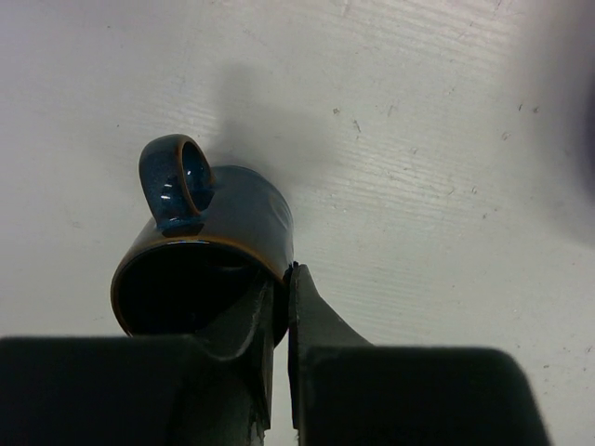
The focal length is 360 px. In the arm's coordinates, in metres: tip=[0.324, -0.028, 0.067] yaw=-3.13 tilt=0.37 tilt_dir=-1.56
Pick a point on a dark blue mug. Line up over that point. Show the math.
Dark blue mug: at (219, 228)
Where the gripper would land: (287, 223)
Offset right in the image ≈ -0.020 m
Offset up in the image ≈ 0.034 m
Image right, in the arm's axes = (cos(yaw), sin(yaw)) = (cos(-3.13), sin(-3.13)) = (-1.000, -0.012)
Image up, in the arm's axes = (-sin(yaw), cos(yaw)) = (0.012, -1.000)
Move = offset right × image right + offset up × image up = -0.020 × (-1.000, -0.012) + 0.034 × (0.012, -1.000) = (0.020, -0.034) m
Goal = tip + move = (0.324, -0.028) + (0.020, -0.034) = (0.344, -0.062) m
Length of the move = √(0.020² + (-0.034)²) = 0.039 m
Lined up already (within 0.02 m)? 0.039 ≥ 0.02, so no
